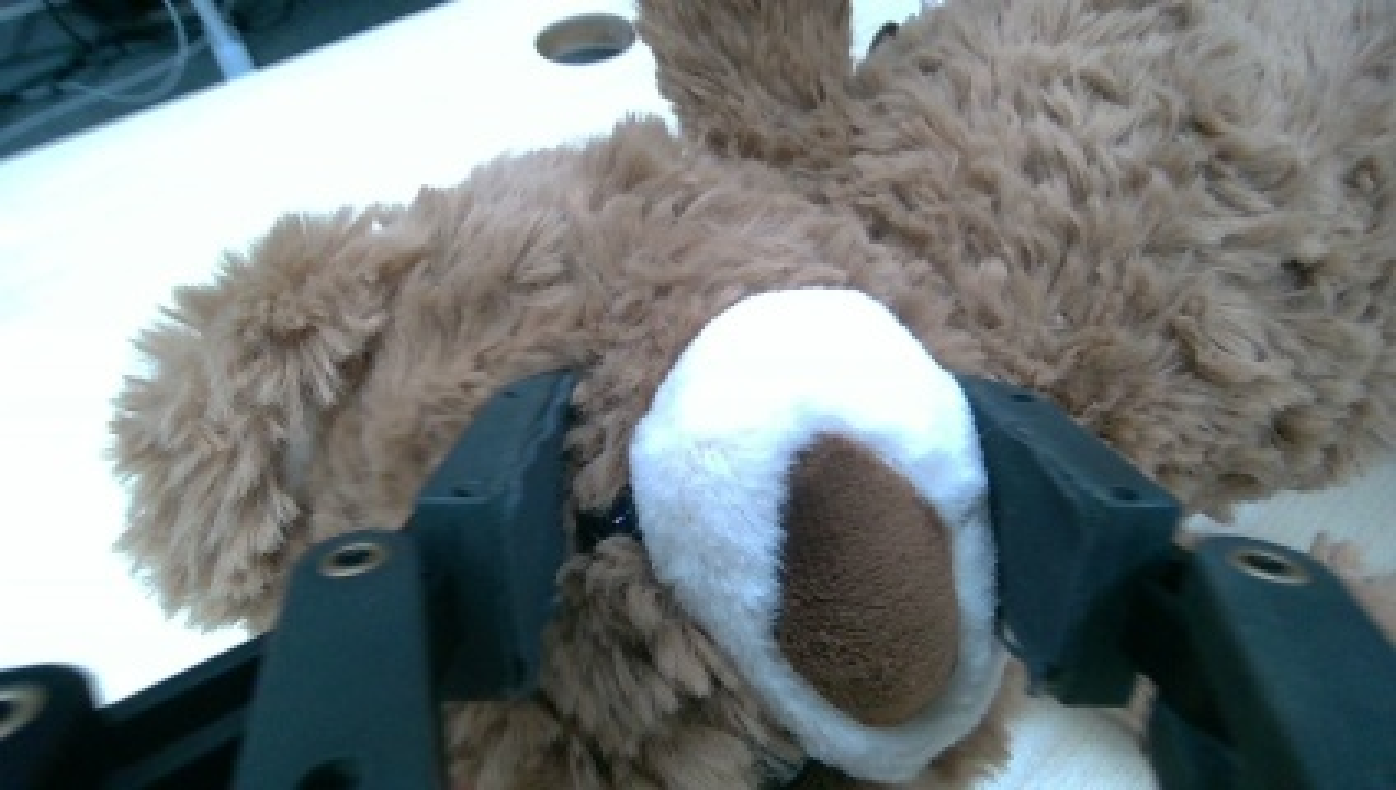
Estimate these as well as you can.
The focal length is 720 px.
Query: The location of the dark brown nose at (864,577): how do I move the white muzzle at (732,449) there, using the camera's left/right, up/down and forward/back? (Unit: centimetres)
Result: 1.4 cm right, 1.3 cm down, 1.5 cm back
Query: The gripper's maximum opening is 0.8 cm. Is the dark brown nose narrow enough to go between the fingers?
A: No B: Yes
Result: A: No
